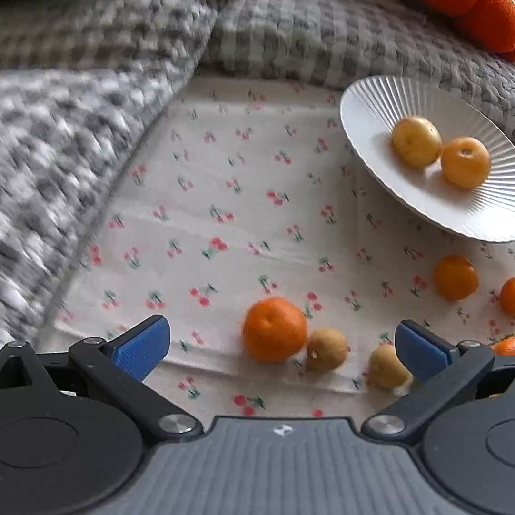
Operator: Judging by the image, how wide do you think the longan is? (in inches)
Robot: The longan: about 1 in.
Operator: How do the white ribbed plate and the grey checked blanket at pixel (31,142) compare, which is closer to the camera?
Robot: The grey checked blanket is in front.
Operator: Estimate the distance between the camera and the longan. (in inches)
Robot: Around 8 in.
